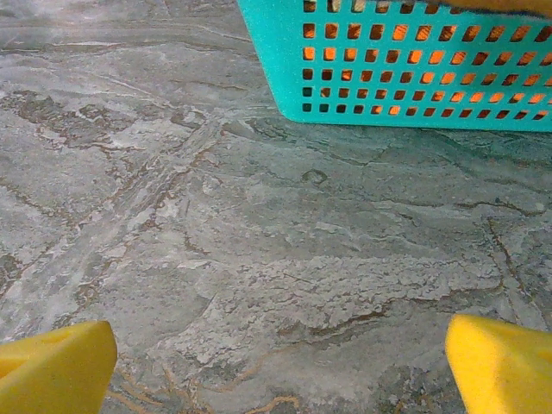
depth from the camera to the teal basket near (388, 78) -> ~7.0 inches.
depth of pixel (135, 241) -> ~7.1 inches.
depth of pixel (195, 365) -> ~5.5 inches.
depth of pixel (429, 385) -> ~5.2 inches.
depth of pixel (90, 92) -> ~10.4 inches.
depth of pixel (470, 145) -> ~8.4 inches.
